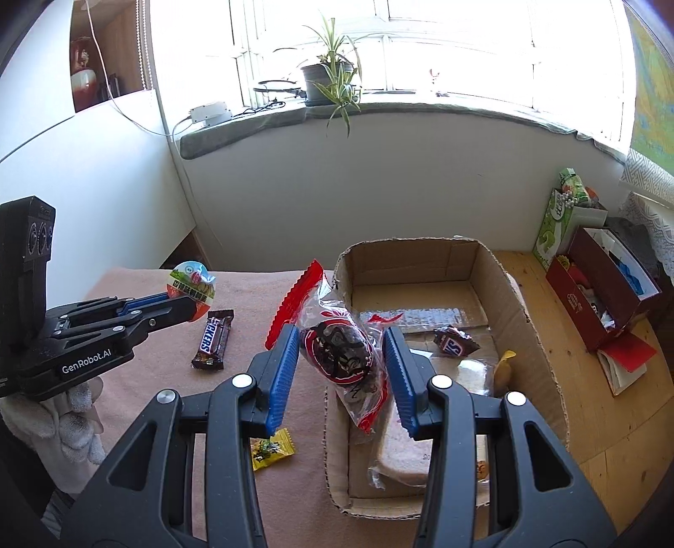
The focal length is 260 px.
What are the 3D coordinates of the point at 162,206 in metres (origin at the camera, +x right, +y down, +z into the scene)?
(-0.543, -0.183, 0.651)

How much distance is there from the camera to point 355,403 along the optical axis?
12.0cm

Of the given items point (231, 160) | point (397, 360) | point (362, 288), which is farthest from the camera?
point (231, 160)

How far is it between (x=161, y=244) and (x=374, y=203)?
2.131ft

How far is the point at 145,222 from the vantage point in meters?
0.58

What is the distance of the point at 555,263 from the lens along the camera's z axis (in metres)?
0.56

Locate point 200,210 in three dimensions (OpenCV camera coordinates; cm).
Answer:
(-46.6, -18.6, 77.4)

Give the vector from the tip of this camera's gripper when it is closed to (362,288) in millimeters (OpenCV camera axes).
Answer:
(28, -9, 187)

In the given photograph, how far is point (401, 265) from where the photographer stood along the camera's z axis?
1.004 ft

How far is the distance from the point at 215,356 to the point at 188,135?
27.09 inches

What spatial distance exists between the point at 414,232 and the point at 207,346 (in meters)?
0.64

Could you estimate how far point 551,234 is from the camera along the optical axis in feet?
1.96

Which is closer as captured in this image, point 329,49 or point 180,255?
point 329,49

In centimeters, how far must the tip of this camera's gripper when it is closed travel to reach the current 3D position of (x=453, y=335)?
10.7

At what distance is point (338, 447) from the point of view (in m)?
0.15

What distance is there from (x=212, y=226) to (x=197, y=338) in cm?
62.1

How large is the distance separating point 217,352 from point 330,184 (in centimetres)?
53.5

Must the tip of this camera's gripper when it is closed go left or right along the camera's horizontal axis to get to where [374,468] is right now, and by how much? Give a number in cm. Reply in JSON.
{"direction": "right", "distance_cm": 2.3}

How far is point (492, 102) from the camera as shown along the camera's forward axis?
3.229 ft

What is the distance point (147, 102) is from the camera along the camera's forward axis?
1.596 ft

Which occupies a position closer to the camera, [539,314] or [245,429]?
[245,429]

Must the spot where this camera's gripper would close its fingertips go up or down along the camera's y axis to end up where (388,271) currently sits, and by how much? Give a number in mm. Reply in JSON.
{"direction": "up", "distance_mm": 30}

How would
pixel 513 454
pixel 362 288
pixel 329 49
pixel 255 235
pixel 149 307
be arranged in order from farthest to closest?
pixel 255 235 → pixel 329 49 → pixel 362 288 → pixel 149 307 → pixel 513 454

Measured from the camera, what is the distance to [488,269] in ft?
0.84

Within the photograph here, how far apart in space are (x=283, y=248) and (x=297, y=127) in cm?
39.0

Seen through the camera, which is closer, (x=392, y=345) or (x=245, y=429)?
(x=245, y=429)

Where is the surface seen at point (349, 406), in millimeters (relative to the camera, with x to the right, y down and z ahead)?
(6, 73, 121)
